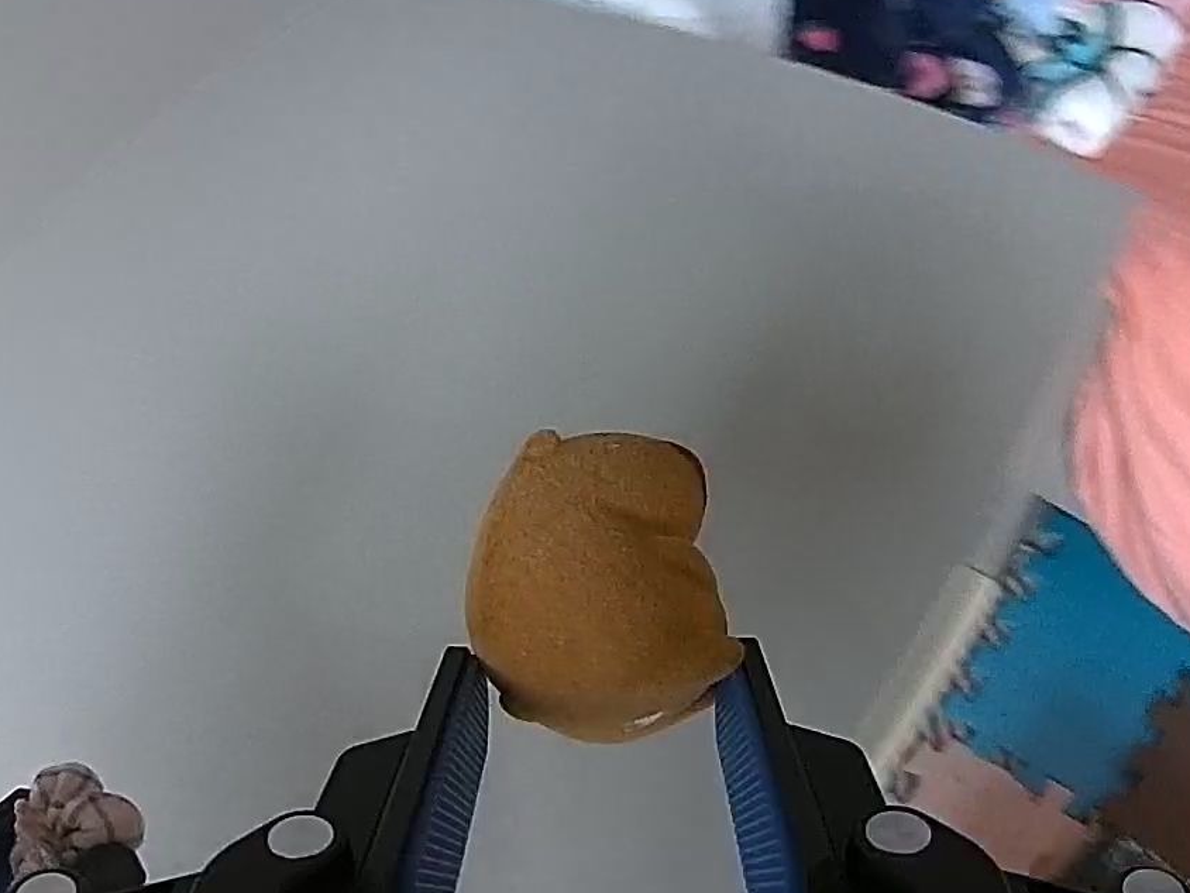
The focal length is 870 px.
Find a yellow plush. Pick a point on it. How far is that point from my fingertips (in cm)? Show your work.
Where the fingertips would meet: pixel (604, 698), depth ≈ 12.9 cm
Yellow plush: pixel (597, 617), depth ≈ 11.0 cm
Forward = object depth - fingertip depth = 11.0 - 12.9 = -1.9 cm
Right of the fingertips ≈ -0.1 cm
Down from the fingertips ≈ -1.6 cm
Straight-line distance = √(forward² + right² + down²) = √((-1.9)² + (-0.1)² + (-1.6)²) = 2.5 cm
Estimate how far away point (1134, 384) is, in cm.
64.2
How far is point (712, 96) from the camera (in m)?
0.331
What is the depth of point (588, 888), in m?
0.190
